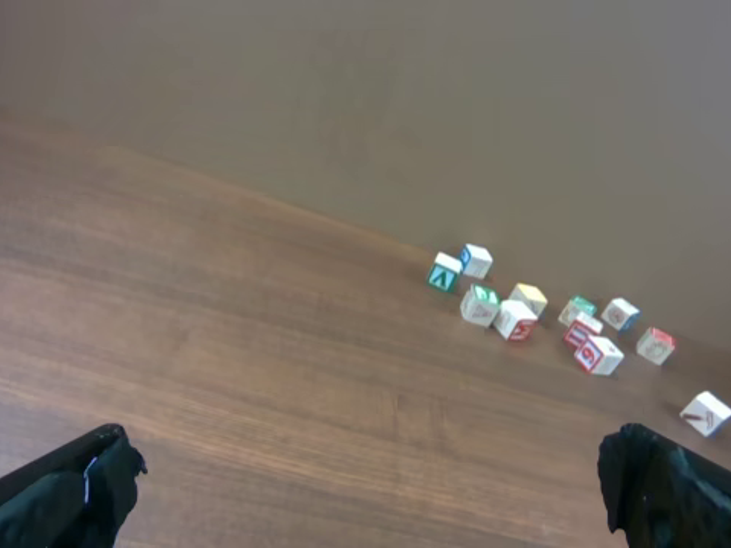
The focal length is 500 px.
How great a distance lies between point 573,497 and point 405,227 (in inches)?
14.58

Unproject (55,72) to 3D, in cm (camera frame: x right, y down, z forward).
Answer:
(-34.7, -22.6, 55.6)

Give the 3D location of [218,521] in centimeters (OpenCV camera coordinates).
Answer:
(-7.6, 12.9, 25.7)

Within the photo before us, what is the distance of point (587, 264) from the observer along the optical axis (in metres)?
0.653

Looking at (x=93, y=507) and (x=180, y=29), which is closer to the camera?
(x=93, y=507)

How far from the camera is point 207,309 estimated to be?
1.300ft

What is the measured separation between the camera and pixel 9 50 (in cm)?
54.7

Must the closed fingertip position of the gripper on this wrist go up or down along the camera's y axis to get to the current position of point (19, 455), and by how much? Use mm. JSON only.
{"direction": "down", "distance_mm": 58}

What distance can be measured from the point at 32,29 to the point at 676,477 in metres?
0.684

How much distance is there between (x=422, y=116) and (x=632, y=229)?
31.0 cm

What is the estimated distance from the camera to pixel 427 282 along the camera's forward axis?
570 mm

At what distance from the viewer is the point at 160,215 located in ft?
1.617

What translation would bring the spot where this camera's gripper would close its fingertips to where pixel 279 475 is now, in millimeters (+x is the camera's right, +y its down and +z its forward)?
(-52, 85, 197)

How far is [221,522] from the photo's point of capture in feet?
0.844

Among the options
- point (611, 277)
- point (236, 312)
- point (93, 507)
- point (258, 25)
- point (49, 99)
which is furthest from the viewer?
point (611, 277)

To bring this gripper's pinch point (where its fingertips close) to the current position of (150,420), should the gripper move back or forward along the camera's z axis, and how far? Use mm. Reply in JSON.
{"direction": "forward", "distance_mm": 198}

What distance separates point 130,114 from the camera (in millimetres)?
577

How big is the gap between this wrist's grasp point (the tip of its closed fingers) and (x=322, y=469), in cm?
23.0

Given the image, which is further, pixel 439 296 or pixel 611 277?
pixel 611 277

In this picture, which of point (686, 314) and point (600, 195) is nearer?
point (600, 195)

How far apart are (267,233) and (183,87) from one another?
196 millimetres

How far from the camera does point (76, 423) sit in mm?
275

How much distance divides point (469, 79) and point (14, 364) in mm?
491

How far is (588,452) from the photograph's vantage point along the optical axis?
1.347 feet

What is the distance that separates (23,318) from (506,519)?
1.123 ft

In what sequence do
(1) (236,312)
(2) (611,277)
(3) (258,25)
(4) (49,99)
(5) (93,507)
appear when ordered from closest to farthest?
(5) (93,507) < (1) (236,312) < (3) (258,25) < (4) (49,99) < (2) (611,277)

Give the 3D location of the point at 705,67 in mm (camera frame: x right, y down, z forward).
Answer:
(374, -227, 531)
